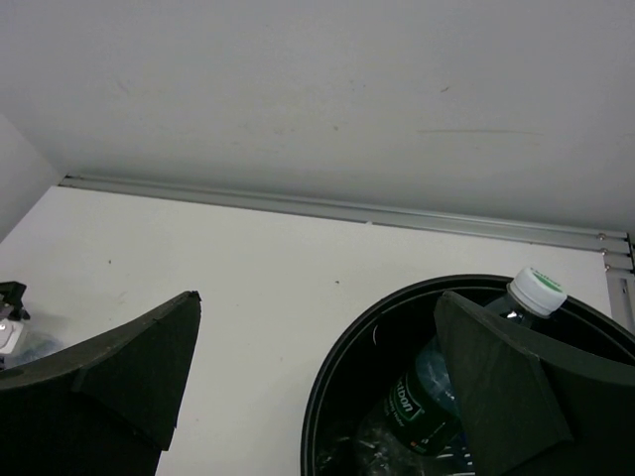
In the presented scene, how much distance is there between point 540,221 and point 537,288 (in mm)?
480

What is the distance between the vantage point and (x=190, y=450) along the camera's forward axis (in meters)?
0.503

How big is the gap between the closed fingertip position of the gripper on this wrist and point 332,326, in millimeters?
442

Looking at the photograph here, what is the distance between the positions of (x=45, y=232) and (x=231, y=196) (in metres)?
0.391

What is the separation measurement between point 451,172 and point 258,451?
500 millimetres

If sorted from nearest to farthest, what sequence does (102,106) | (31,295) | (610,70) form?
(610,70)
(31,295)
(102,106)

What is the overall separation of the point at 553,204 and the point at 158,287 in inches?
26.41

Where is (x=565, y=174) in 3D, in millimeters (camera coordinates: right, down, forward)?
(357, -102, 575)

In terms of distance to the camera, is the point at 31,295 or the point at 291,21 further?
the point at 31,295

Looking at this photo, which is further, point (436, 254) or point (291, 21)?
point (436, 254)

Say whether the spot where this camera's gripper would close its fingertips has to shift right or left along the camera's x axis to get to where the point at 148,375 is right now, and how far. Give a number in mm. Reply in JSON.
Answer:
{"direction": "left", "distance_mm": 44}

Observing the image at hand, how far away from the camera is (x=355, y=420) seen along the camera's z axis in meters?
0.340

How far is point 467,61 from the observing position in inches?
19.39

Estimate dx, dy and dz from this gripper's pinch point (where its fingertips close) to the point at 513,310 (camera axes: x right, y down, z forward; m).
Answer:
(0.126, 0.023, 0.105)

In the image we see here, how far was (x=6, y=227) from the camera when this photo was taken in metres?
0.896

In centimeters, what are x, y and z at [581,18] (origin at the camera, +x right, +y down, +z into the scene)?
(28.1, -24.6, 42.2)

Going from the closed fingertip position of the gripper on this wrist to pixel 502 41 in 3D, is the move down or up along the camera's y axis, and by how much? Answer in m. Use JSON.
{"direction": "up", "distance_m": 0.263}

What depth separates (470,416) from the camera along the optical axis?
115 millimetres

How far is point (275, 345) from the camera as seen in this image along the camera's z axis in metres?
0.574

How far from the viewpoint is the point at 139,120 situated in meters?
0.750

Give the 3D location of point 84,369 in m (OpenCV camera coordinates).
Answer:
(-0.048, 0.025, 0.077)

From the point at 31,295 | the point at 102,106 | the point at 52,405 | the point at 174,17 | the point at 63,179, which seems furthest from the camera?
the point at 63,179

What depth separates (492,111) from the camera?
0.535 m

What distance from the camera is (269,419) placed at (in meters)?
0.513

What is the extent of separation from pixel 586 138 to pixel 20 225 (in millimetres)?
1047

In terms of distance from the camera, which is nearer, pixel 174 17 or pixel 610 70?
pixel 610 70

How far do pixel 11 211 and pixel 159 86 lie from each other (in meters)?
0.539
